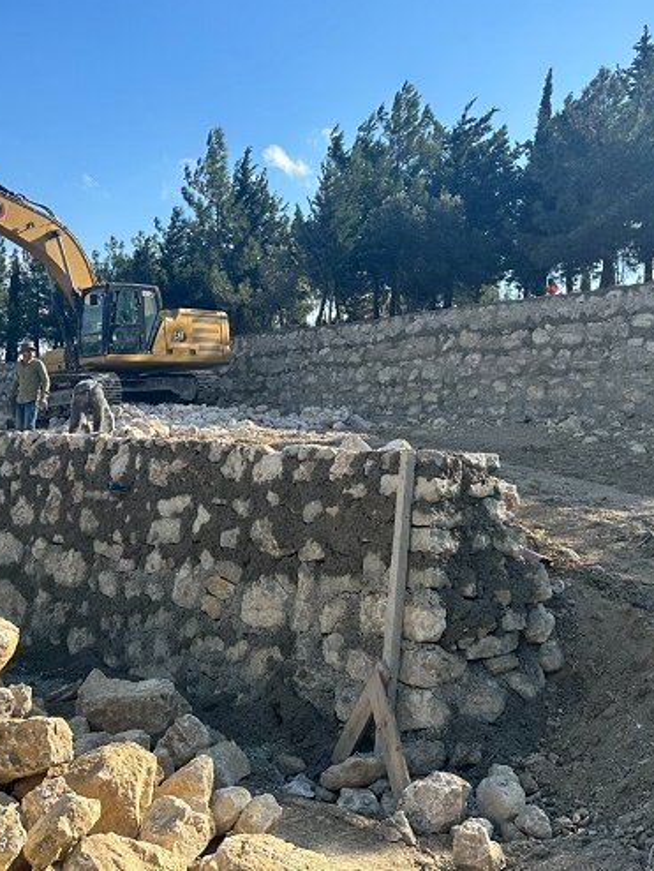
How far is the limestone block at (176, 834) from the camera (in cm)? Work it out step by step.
Edges: (147, 812), (209, 844)
Actual size: about 28.6 cm
Size in pixels = sqrt((209 - 147)^2 + (844 - 812)^2) = 70 px
Focal length: about 880 px
Distance = focal length * actual size / size in pixels = 880 * 28.6 / 70 = 359.5 cm
